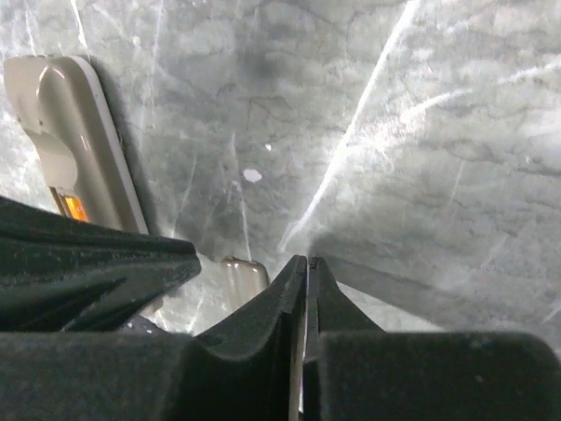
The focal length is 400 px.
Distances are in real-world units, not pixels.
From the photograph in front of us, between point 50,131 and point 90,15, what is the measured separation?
50 millimetres

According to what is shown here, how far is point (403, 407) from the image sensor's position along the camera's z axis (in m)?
0.029

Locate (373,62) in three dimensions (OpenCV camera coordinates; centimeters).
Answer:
(2.5, -3.9, 10.5)

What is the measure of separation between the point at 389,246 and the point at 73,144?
0.448 feet

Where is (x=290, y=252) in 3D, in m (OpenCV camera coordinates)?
(0.004, 0.017, 0.159)

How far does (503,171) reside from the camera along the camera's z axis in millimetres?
97

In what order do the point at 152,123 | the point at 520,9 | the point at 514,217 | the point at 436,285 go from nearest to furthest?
the point at 520,9 → the point at 514,217 → the point at 436,285 → the point at 152,123

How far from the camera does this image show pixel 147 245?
168 millimetres

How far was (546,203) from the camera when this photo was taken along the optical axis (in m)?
0.094

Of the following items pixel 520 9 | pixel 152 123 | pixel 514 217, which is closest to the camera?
pixel 520 9

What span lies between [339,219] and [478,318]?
55 millimetres

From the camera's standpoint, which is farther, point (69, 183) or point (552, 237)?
point (69, 183)

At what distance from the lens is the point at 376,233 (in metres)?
0.130

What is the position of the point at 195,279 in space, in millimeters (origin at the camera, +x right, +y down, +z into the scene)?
(-42, 35, 210)

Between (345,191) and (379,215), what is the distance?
0.044ft

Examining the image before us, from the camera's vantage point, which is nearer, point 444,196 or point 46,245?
point 444,196

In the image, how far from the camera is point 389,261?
0.132 meters

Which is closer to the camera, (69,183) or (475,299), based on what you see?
(475,299)

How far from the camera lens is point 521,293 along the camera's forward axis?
10.9 cm

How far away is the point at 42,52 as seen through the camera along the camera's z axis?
0.194 meters

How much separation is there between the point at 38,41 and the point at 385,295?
0.187 metres

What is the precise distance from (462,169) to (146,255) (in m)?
0.121

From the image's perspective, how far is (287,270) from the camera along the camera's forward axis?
0.125 meters
